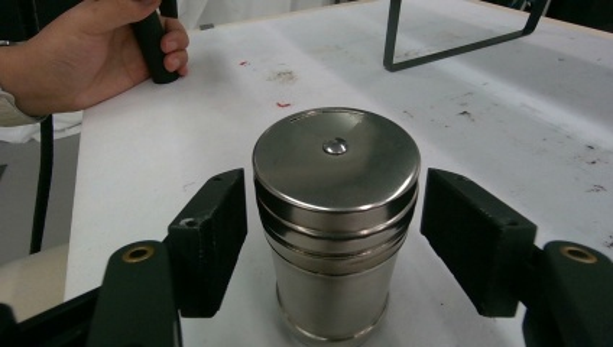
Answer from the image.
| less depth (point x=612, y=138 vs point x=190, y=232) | point x=190, y=232 |
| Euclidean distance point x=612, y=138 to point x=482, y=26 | 23 centimetres |
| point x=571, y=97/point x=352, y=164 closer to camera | point x=352, y=164 |
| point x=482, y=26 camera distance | 37 centimetres |
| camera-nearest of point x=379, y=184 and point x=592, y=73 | point x=379, y=184 |
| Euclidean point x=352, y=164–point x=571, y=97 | 27 centimetres |
